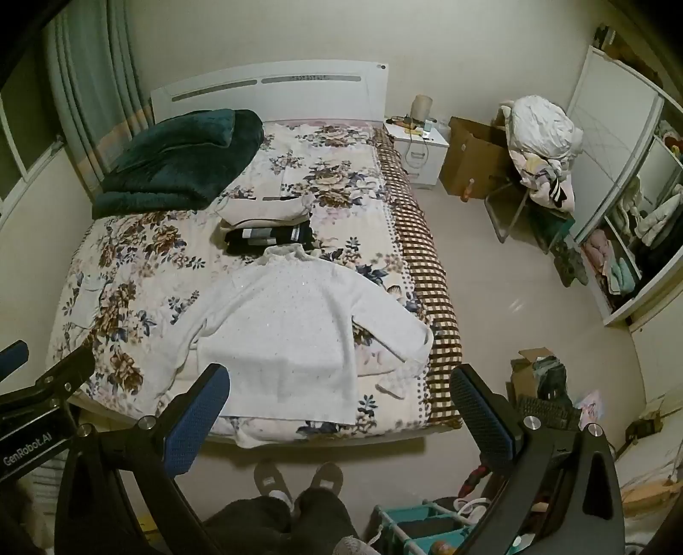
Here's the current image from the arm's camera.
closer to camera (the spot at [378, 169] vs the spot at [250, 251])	The spot at [250, 251]
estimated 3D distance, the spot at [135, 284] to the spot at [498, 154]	226.1 centimetres
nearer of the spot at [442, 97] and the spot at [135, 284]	The spot at [135, 284]
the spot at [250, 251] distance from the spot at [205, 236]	22.5 centimetres
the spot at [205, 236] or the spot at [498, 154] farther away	The spot at [498, 154]
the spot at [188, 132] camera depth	97.7 centimetres
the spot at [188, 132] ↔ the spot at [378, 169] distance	99.0 centimetres
